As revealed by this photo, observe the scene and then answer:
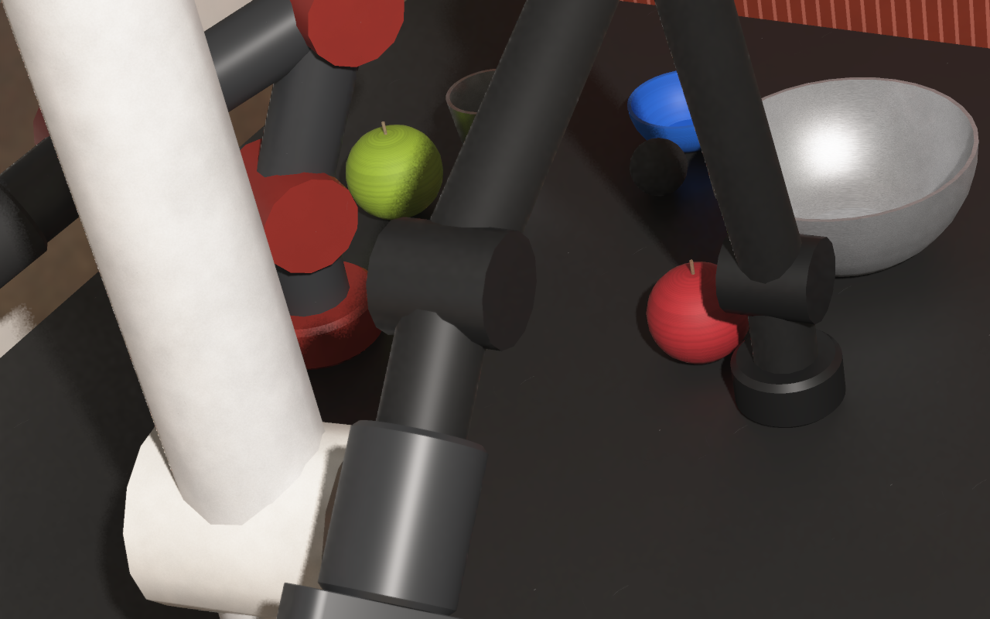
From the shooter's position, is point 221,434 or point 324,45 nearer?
point 221,434

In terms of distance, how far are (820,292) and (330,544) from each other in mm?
504

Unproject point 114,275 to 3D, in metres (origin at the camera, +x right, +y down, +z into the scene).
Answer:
(-0.176, -0.016, 1.068)

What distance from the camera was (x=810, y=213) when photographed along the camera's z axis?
1.650 metres

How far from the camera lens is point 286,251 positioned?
1547 mm

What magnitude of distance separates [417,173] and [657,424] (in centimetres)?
32.2

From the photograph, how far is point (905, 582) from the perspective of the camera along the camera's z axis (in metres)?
1.332

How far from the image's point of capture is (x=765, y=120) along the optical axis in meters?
1.327

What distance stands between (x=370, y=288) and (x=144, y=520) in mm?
216

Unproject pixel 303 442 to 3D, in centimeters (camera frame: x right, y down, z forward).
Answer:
(-9.5, 6.6, 114.4)

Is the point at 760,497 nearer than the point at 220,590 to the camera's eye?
No

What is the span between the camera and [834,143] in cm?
166.5

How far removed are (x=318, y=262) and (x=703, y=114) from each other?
1.183 feet

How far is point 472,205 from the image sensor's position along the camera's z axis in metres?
1.043

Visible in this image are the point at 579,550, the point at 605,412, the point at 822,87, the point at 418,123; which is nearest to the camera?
the point at 579,550

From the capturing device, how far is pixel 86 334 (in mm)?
1691

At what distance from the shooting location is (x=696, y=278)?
59.27 inches
